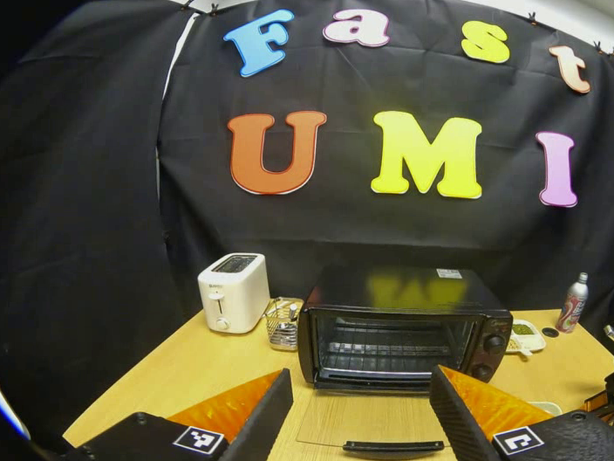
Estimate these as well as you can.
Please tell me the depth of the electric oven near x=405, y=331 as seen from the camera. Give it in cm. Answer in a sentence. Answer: I'd say 51 cm.
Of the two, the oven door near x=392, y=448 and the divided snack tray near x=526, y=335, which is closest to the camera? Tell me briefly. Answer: the oven door
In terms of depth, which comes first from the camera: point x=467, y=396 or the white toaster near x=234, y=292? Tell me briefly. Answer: Point x=467, y=396, I think.
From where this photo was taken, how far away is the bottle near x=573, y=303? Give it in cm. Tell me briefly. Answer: Around 41 cm.
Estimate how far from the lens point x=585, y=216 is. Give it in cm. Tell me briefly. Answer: Roughly 56 cm from the viewpoint.
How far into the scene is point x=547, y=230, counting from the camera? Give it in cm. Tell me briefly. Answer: Roughly 61 cm.
